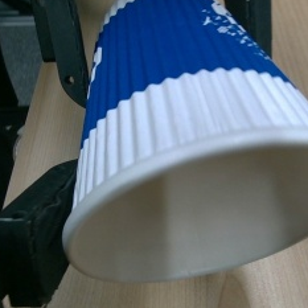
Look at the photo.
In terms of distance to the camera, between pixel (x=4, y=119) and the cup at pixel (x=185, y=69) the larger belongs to pixel (x=4, y=119).
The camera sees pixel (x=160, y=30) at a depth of 0.07 m.
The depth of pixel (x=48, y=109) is 0.21 m.
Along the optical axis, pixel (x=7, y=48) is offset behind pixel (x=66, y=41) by 1.08 m.
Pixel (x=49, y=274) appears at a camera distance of 0.07 m.
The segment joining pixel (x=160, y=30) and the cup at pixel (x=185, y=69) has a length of 0.02 m.
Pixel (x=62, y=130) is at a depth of 0.20 m.
